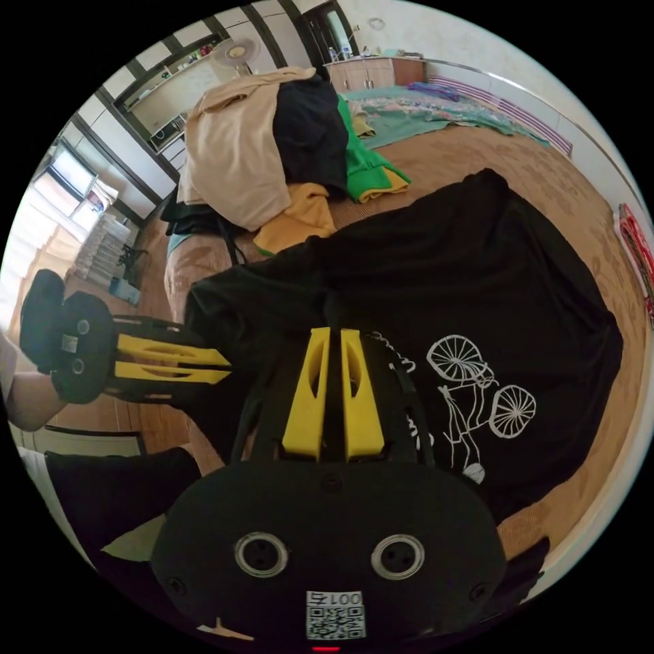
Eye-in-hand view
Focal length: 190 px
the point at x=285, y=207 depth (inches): 14.3
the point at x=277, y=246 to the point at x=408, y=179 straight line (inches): 15.2
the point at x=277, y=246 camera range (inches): 15.9
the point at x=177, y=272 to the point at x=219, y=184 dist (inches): 11.4
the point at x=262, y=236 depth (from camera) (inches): 16.1
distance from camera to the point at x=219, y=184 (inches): 12.5
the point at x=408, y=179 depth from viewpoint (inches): 15.3
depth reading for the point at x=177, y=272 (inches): 17.9
